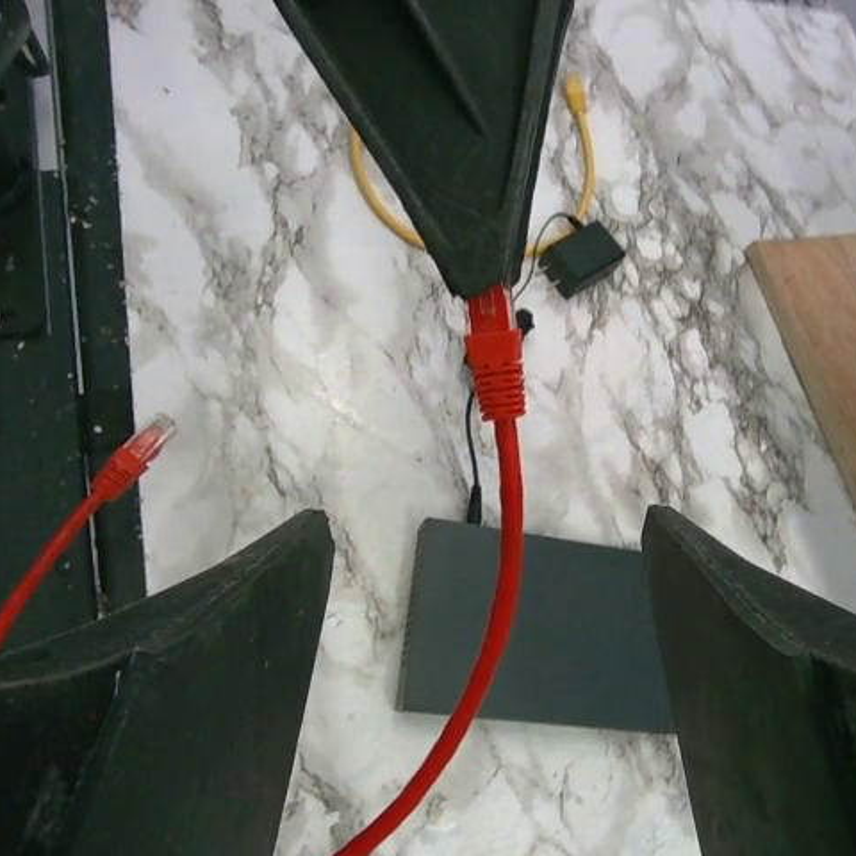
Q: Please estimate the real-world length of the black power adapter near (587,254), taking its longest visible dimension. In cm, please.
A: About 5.3cm.
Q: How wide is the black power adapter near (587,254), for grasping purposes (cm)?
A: Something like 3.7cm.
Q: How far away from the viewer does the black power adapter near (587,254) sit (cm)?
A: 48.0cm or so.
